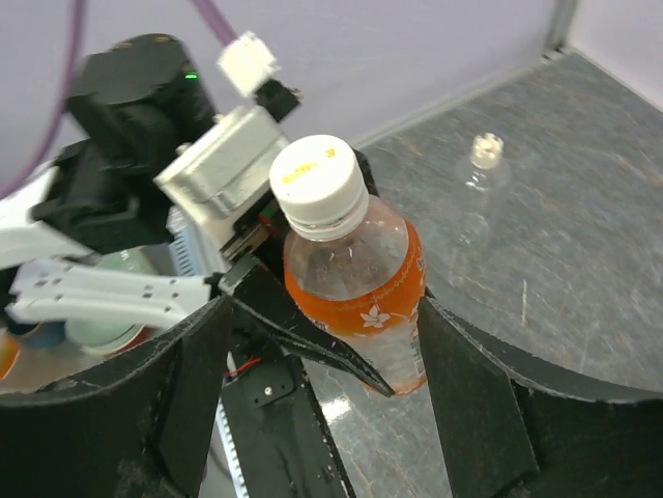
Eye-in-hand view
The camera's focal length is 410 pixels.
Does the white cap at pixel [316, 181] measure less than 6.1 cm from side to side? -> Yes.
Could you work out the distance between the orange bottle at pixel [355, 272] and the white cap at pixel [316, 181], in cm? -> 4.4 cm.
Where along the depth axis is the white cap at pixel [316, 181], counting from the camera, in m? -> 0.130 m.
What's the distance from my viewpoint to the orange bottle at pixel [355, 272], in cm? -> 15.8 cm.
